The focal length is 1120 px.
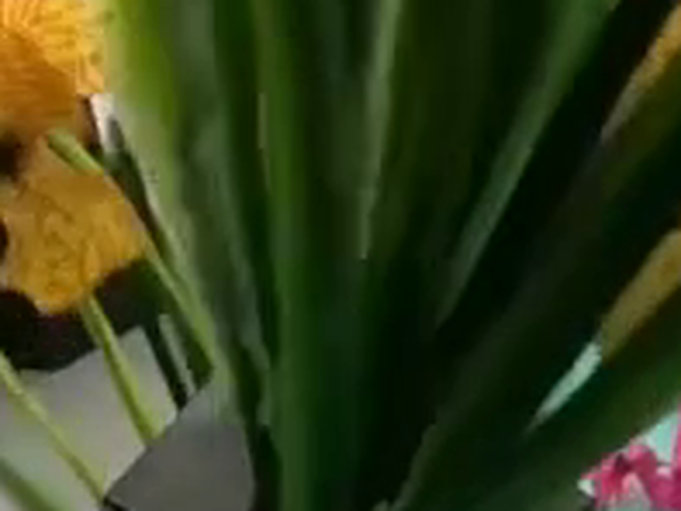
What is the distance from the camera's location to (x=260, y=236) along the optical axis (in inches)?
3.07

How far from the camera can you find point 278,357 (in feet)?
0.261

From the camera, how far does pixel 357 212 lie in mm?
76

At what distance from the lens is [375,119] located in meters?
0.074

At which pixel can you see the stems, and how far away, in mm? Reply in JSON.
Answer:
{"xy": [492, 115], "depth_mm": 74}

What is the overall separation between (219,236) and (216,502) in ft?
0.061

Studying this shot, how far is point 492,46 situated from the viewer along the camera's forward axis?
2.86 inches

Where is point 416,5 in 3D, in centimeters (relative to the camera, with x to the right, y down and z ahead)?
(0.5, -1.6, 7.2)

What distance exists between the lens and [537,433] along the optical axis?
0.239 feet

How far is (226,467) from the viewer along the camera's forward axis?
3.15 inches

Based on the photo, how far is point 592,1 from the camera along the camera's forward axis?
2.83 inches

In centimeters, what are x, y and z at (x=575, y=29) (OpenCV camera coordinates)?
(1.5, -1.4, 7.2)
